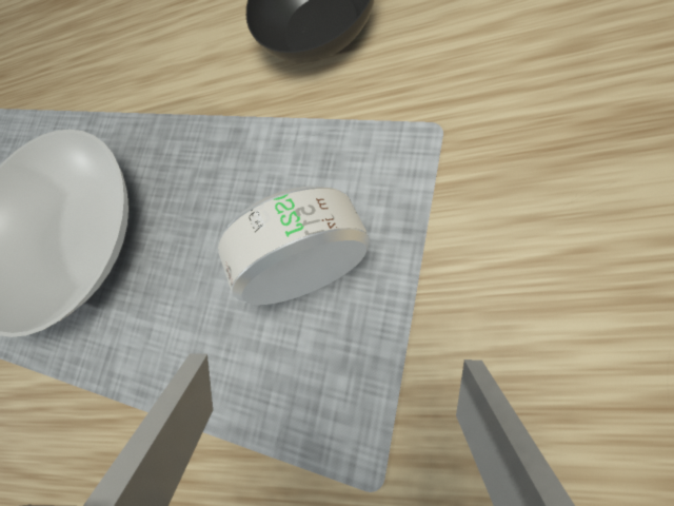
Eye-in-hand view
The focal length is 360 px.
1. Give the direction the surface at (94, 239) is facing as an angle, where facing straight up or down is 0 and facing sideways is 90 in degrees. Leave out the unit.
0
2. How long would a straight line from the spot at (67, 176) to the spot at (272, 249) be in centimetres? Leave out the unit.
27.9
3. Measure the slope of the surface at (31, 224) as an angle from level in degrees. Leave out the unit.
27
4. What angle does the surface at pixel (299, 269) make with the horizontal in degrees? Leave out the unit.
90
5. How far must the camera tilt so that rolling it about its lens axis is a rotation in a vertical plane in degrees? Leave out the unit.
69
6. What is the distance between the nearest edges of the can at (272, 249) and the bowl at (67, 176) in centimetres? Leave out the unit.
10.3
